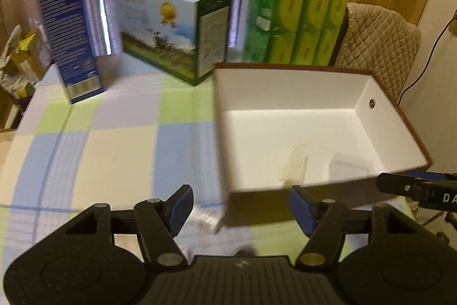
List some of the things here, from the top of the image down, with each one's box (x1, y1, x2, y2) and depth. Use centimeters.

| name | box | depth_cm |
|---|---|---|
| beige quilted chair | [334, 3, 420, 99] | 67.0 |
| green yellow box | [243, 26, 296, 64] | 50.8 |
| green yellow box | [312, 27, 340, 66] | 57.5 |
| green yellow box | [290, 29, 321, 65] | 54.2 |
| white open box | [214, 63, 431, 224] | 51.2 |
| clear plastic container | [328, 153, 375, 181] | 43.2 |

